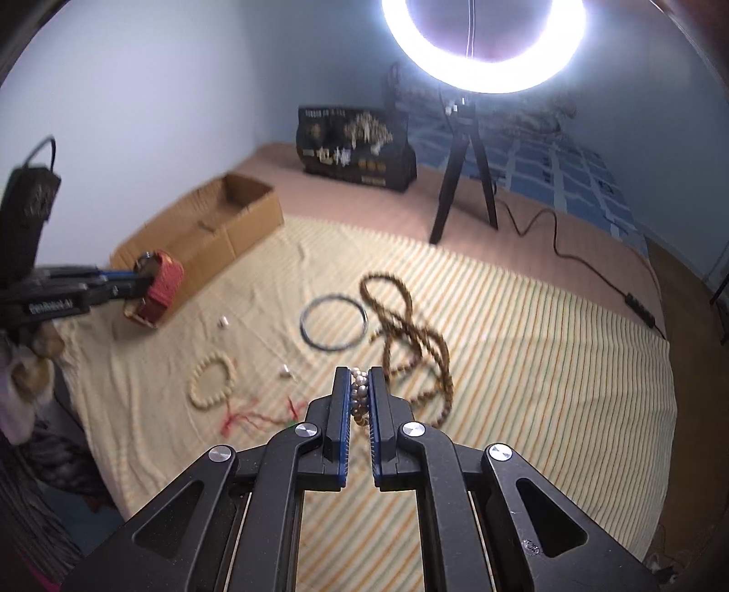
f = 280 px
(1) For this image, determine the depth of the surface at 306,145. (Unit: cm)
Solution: ~48.8 cm
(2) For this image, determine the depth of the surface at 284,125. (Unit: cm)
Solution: ~67.7 cm
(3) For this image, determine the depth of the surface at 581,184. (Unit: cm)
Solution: ~56.0 cm
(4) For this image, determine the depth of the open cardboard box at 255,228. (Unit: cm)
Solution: ~36.5 cm
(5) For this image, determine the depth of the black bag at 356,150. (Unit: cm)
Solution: ~44.9 cm
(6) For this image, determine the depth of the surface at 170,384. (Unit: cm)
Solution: ~25.0 cm
